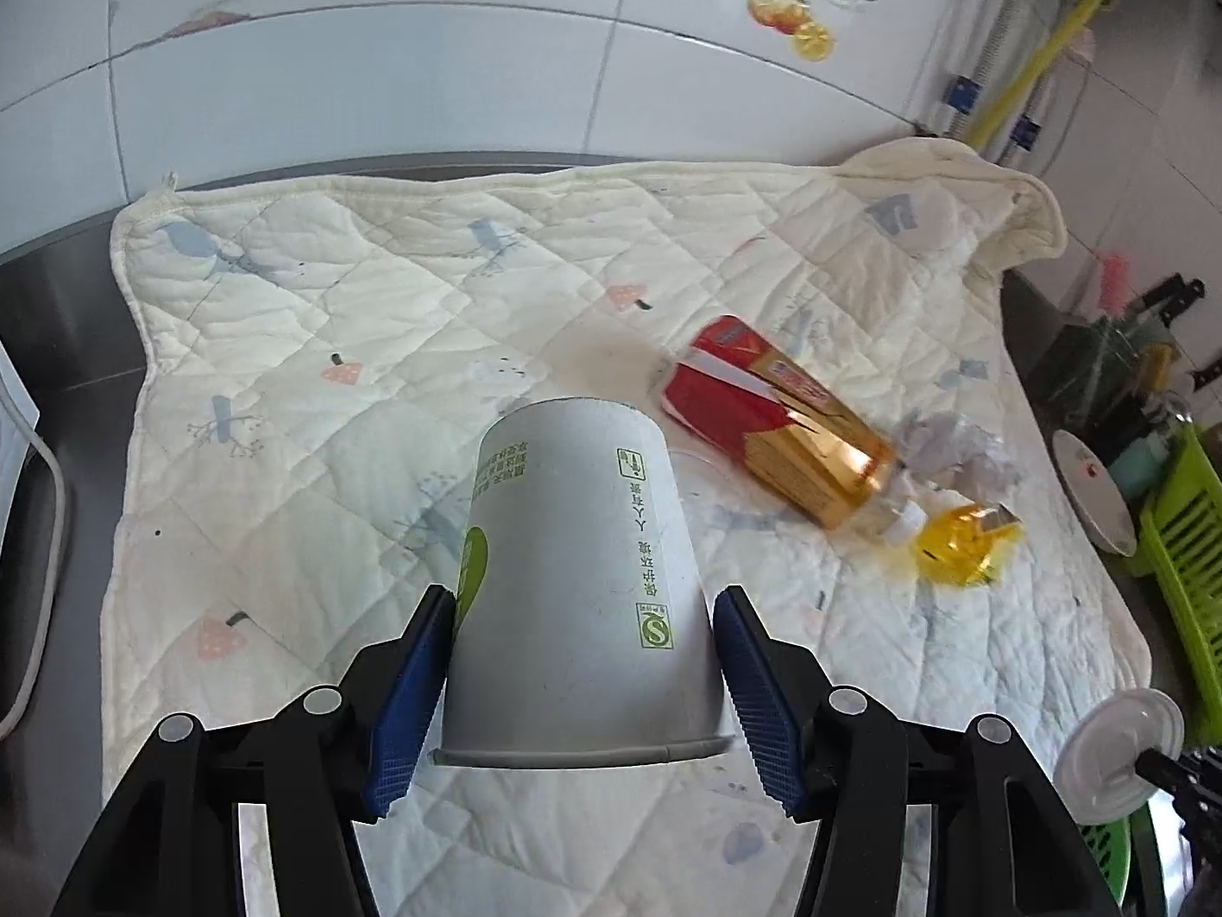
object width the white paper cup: 2.1 inches
